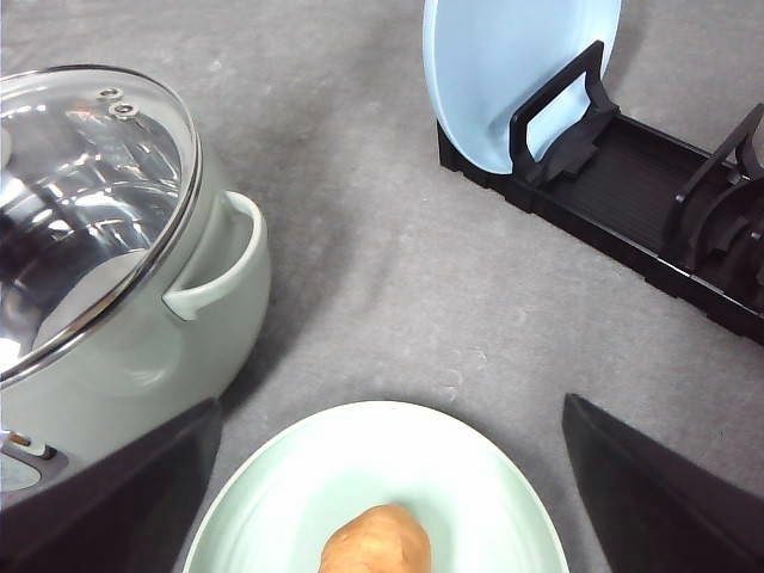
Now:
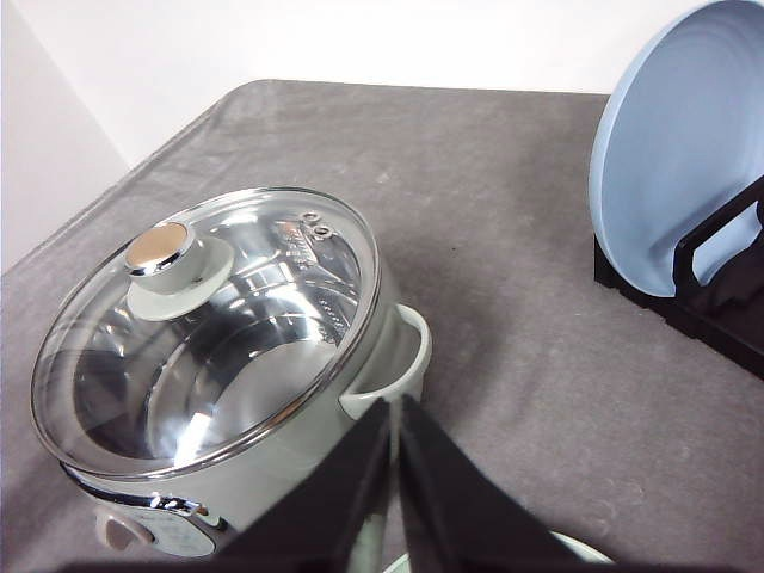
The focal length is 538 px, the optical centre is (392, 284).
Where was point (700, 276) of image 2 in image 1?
[534, 152]
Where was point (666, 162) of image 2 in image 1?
[500, 33]
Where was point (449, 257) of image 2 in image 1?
[294, 150]
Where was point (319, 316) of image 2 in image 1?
[149, 221]
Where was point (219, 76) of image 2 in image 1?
out of view
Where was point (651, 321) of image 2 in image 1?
[492, 200]
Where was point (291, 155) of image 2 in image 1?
[103, 43]
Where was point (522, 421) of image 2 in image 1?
[375, 308]
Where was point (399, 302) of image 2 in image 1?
[227, 189]
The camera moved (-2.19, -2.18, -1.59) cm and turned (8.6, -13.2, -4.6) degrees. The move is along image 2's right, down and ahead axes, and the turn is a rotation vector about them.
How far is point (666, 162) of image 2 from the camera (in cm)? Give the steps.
Match in image 1: (500, 33)
Lens distortion: small
With the camera's turn undone = (500, 33) rotated by (-8.6, 13.2, 4.6) degrees = (645, 125)
Disparity in y = 125 - 162 = -37 px
Pixels from centre = 125 - 284 = -159 px
Depth = (focal length * move down - pixels from centre * move ahead) / disparity = (538 * (-2.18) - (-159) * (-1.59)) / (-37) = (-1172.84 - 252.81) / (-37) = -1425.65 / (-37) = 38.5 cm
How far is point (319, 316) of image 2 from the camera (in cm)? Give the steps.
Match in image 1: (149, 221)
Lens distortion: small
With the camera's turn undone = (149, 221) rotated by (-8.6, 13.2, 4.6) degrees = (290, 291)
Disparity in x = 290 - 319 = -29 px
Pixels from centre = 290 - 392 = -102 px
Depth = (focal length * move right - pixels from centre * move ahead) / disparity = (538 * (-2.19) - (-102) * (-1.59)) / (-29) = (-1178.22 - 162.18) / (-29) = -1340.4 / (-29) = 46.2 cm
